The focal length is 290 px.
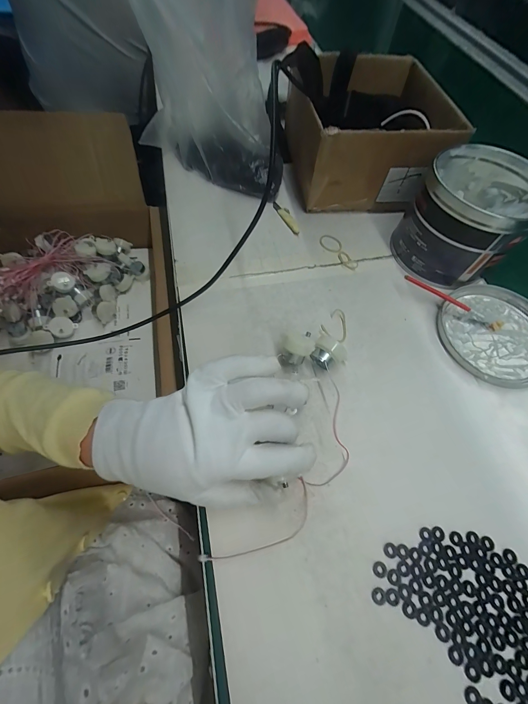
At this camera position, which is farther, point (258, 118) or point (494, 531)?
point (258, 118)

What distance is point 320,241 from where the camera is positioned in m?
0.39

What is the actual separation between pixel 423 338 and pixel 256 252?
228 mm

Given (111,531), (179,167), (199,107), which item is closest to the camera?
(111,531)

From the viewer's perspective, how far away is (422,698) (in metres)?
0.19

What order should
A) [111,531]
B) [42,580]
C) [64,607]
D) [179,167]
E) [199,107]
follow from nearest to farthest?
[42,580] < [64,607] < [111,531] < [199,107] < [179,167]

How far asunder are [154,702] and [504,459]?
14.81 inches

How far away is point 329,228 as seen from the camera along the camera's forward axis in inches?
15.87

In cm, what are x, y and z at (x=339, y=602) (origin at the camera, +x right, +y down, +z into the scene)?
(5.6, 18.6, 21.5)

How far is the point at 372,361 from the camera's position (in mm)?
315

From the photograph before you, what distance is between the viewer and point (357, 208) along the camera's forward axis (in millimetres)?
415

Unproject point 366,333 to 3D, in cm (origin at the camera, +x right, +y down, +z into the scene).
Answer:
(11.6, -2.1, 32.8)

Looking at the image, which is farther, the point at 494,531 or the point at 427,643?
the point at 494,531

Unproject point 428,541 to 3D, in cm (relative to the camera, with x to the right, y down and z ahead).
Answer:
(13.5, 15.5, 23.6)

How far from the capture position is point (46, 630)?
19.1cm

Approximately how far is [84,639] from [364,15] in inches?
69.63

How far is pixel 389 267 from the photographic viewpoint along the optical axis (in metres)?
0.37

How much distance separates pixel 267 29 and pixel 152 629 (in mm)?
982

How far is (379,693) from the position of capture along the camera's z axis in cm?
19.3

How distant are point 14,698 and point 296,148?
2.016ft

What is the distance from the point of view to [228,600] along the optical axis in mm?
211

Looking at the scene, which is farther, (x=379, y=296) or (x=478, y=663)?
(x=379, y=296)

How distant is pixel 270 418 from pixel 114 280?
0.44 meters
